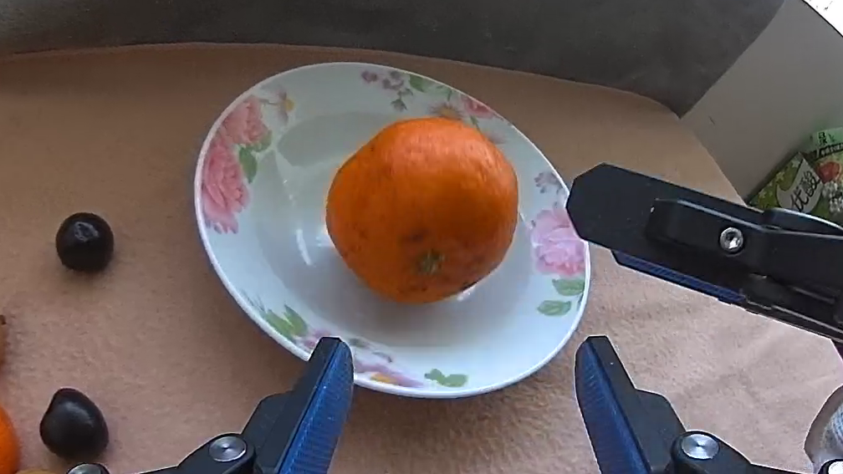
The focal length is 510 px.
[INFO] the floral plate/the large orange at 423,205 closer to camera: the large orange
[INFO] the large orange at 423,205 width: 6.7cm
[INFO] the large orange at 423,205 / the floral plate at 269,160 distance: 9.3cm
